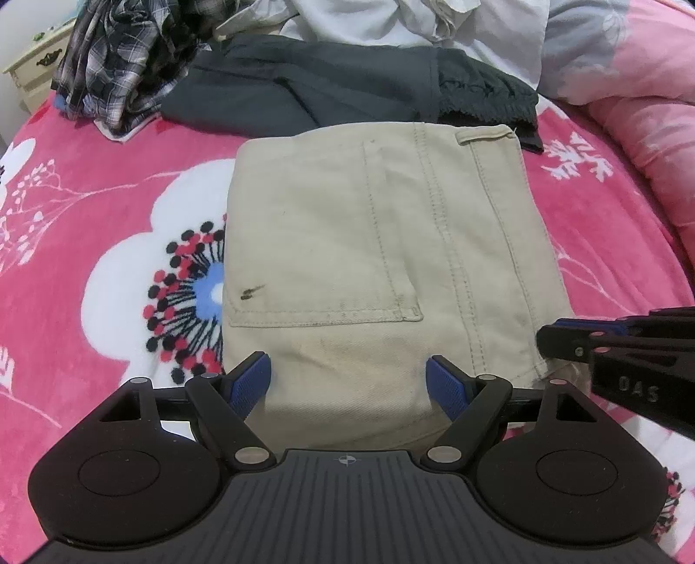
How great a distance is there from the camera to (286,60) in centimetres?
26.0

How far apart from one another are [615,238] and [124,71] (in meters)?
0.522

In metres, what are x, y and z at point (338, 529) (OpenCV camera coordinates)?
(-0.001, 0.039, 0.043)

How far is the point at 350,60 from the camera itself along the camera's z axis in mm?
246

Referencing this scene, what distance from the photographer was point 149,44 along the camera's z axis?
0.757 ft

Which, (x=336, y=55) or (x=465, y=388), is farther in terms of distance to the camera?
(x=336, y=55)

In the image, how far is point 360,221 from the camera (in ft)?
0.557

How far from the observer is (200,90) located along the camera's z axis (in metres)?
0.261

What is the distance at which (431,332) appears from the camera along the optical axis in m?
0.140

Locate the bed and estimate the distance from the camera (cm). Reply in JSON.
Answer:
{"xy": [87, 182], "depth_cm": 24.3}

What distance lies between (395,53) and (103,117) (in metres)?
0.331

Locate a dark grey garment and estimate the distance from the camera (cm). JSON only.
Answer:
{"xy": [329, 87], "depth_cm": 24.6}

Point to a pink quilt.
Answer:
(642, 108)

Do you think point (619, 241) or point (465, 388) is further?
point (619, 241)

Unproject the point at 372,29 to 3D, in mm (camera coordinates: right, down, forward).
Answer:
(28, -292, 282)

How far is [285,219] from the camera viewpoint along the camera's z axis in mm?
171

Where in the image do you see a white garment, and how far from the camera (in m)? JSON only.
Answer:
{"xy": [391, 21], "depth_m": 0.283}

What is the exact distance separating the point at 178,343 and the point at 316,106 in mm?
212

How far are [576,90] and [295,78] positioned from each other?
33.8 centimetres

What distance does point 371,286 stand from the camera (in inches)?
5.96

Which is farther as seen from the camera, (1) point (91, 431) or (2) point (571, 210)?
(2) point (571, 210)

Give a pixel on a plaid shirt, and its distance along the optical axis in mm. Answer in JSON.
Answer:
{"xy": [108, 70], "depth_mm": 232}
